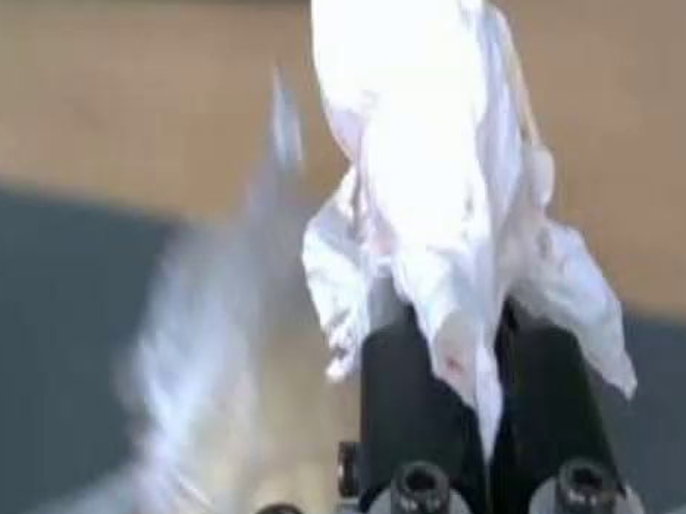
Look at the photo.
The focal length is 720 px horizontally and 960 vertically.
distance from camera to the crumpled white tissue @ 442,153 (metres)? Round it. 0.12 m
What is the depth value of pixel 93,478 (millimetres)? 267 mm
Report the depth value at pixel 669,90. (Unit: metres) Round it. 0.36 m
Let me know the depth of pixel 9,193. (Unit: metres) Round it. 0.34 m
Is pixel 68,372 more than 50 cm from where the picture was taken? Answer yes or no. no
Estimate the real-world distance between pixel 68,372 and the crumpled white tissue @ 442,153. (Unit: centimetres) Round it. 22 cm
